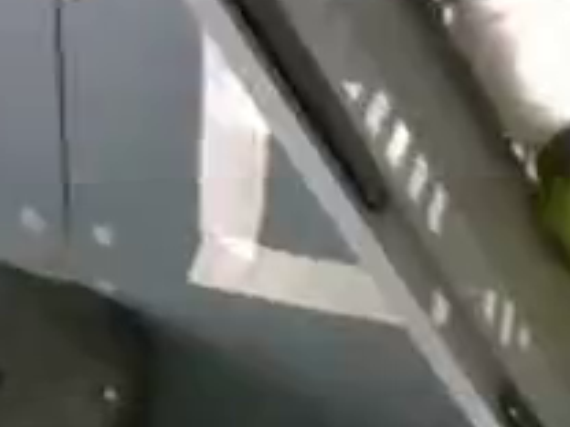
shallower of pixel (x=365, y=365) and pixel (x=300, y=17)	pixel (x=300, y=17)
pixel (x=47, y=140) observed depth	24.5 inches
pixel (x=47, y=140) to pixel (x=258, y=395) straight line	9.0 inches
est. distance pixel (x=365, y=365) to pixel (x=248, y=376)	3.5 inches
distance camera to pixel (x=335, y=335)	25.3 inches
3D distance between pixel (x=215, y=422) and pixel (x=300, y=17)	16.8 inches
